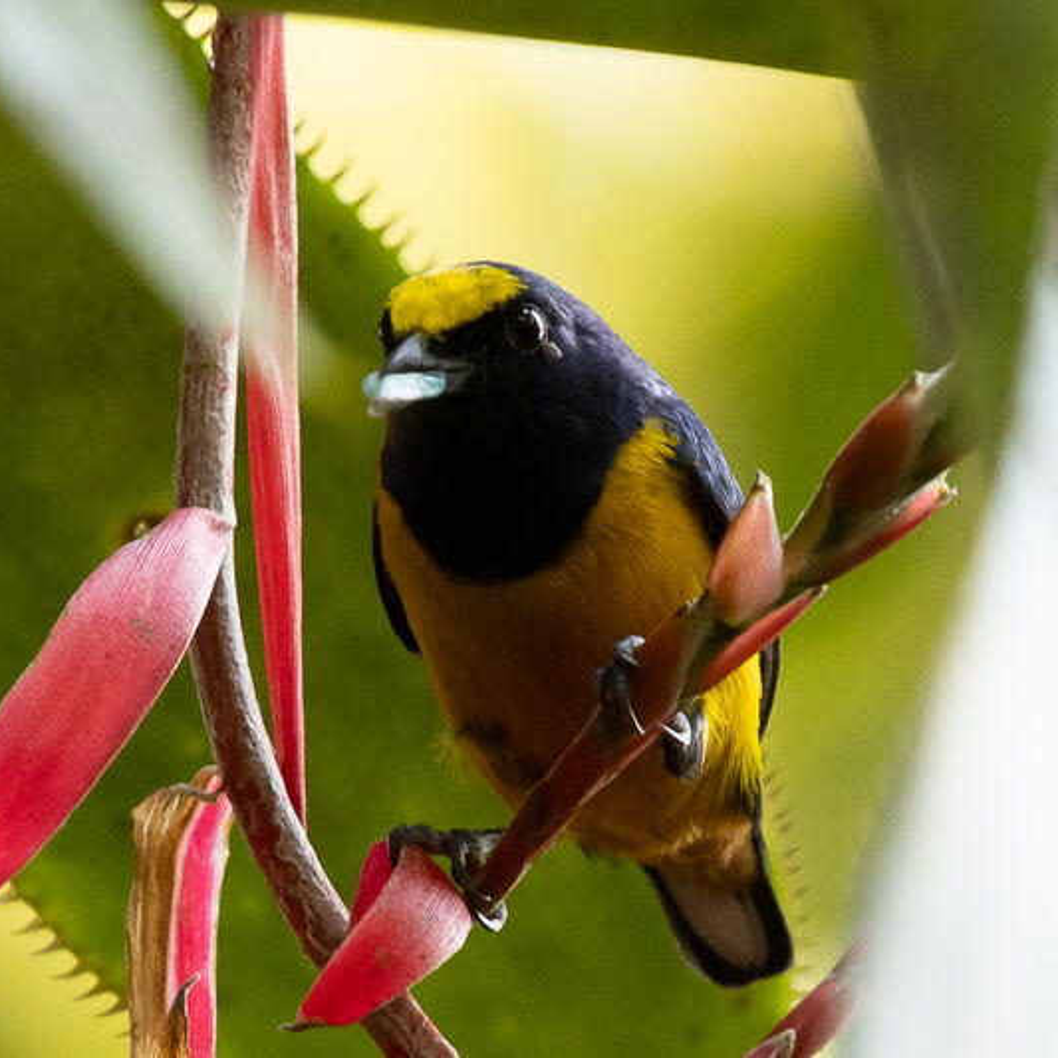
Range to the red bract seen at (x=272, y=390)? Approximately 28.1 cm
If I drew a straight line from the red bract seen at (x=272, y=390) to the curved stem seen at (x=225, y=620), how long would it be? Approximately 3.1 cm
